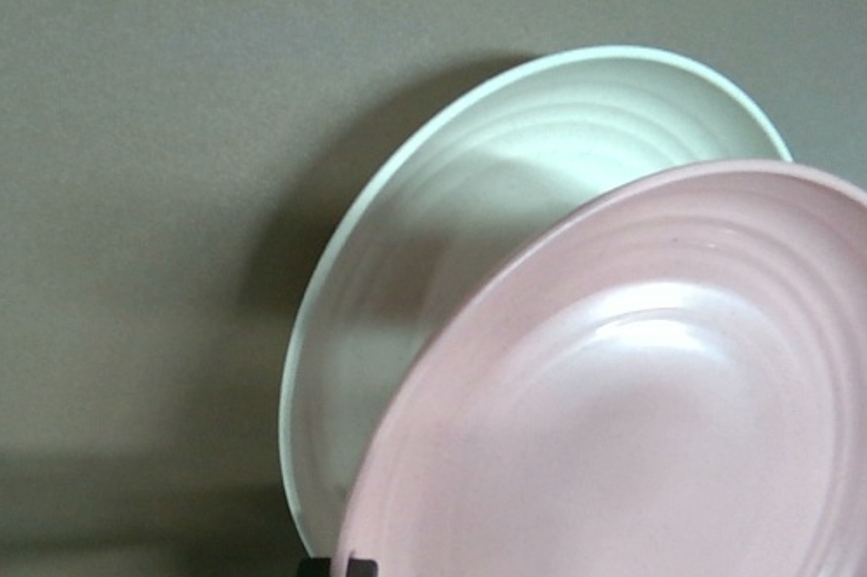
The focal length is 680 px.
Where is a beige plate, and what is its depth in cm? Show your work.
Pixel: (409, 256)
Endpoints: (279, 423), (699, 63)
Size in the image = sqrt((699 - 279)^2 + (423 - 63)^2) = 553 px
Physical size ≈ 15.3 cm
Depth = focal length * physical size / size in the image = 680 * 15.3 / 553 = 18.8 cm
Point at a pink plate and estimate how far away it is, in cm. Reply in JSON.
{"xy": [652, 464], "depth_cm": 19.2}
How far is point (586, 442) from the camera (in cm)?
18.2
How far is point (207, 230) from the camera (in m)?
0.175
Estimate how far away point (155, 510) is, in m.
0.194
